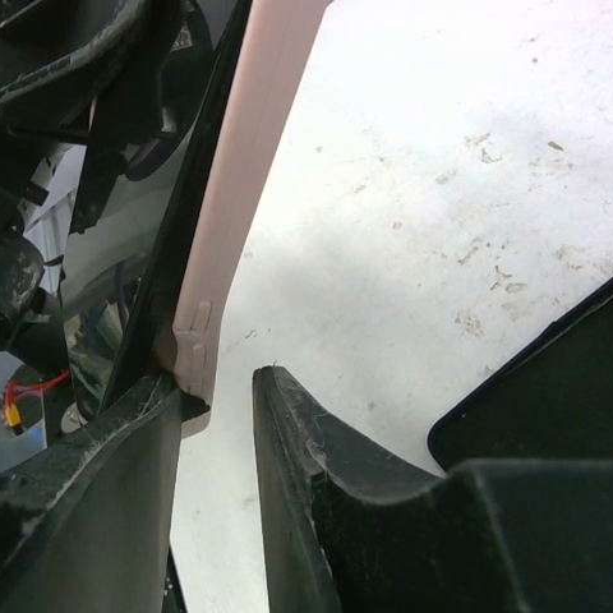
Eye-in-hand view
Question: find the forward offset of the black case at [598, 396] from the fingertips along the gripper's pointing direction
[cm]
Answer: 5.0cm more.

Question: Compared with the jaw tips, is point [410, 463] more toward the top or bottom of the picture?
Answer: Point [410, 463] is nearer the bottom of the picture than the jaw tips.

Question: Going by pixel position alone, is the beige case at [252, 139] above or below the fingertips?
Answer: In the frame, the beige case at [252, 139] is above the fingertips.

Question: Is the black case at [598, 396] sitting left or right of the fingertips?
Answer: Pretty sure it's right.

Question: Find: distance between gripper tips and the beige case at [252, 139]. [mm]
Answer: It measures 74mm.

